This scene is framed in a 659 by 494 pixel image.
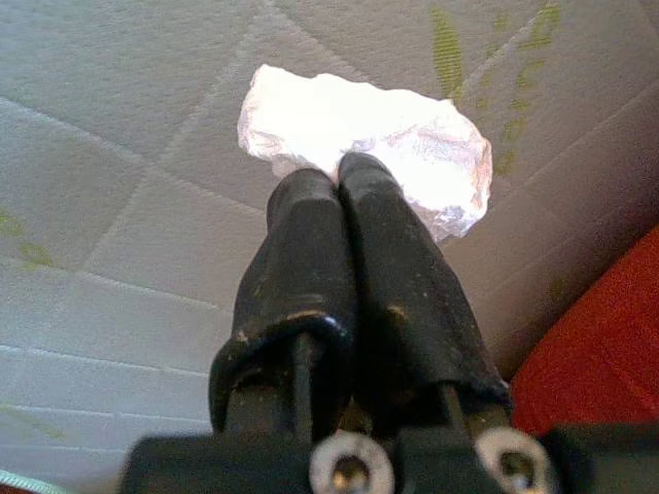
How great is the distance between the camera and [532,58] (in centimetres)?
19.4

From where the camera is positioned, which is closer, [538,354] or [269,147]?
[269,147]

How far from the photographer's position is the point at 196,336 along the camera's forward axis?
31.0 cm

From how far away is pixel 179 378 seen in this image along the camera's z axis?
0.35 meters

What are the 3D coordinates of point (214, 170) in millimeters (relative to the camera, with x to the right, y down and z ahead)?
(-55, -37, 206)

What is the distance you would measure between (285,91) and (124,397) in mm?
339

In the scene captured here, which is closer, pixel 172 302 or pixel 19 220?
pixel 19 220

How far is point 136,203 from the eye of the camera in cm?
21.3

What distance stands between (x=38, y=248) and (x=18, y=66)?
4.14 inches

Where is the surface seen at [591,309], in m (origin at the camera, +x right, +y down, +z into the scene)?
(0.220, 0.053, 0.338)

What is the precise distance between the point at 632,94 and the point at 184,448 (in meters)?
0.27

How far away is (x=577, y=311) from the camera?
0.36 meters

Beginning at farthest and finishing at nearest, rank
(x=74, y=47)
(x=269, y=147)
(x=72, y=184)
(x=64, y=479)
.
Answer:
(x=64, y=479) → (x=72, y=184) → (x=74, y=47) → (x=269, y=147)

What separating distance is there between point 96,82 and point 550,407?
0.44 meters

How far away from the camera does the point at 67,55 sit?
0.16 metres

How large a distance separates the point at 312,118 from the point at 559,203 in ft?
0.73

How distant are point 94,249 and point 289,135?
175 mm

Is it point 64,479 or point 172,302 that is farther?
point 64,479

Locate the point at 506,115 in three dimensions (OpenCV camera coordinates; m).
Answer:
(0.095, -0.068, 0.216)

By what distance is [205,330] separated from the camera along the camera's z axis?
30.6 centimetres

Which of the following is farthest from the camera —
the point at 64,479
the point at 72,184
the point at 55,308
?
the point at 64,479

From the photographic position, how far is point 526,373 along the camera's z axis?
0.42m

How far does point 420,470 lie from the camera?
0.06 meters
